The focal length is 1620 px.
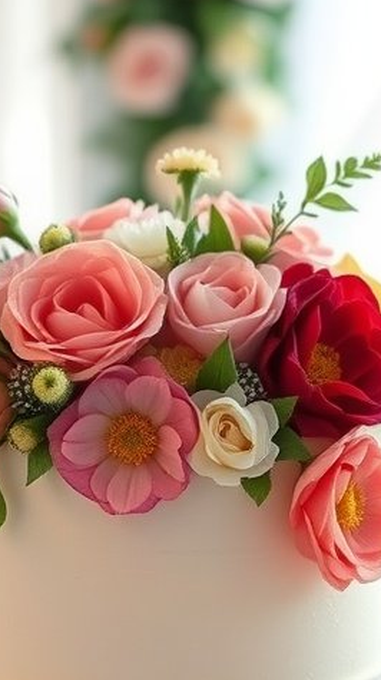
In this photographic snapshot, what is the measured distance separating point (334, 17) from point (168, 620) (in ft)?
6.83

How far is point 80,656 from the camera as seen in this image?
87 cm

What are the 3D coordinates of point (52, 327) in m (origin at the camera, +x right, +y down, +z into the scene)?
(-0.07, -0.01, 0.87)

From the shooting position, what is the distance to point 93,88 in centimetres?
328

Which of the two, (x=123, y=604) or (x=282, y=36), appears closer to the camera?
(x=123, y=604)

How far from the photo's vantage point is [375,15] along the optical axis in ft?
8.89

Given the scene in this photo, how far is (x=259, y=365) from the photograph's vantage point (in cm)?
89

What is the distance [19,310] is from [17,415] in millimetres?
60

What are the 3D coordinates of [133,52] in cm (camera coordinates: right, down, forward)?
(-10, -51, 296)

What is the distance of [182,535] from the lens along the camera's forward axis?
0.87 metres

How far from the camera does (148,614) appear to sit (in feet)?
2.84

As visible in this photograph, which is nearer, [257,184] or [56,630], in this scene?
[56,630]

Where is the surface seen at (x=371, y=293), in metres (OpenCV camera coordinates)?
(0.10, -0.03, 0.91)

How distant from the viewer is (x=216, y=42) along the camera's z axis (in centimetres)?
288

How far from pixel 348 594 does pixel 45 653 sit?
18 centimetres

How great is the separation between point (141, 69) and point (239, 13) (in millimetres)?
210

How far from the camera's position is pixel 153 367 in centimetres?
86

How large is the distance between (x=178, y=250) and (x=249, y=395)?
10cm

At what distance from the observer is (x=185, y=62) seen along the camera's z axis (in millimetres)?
2959

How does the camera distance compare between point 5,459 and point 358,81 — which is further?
point 358,81
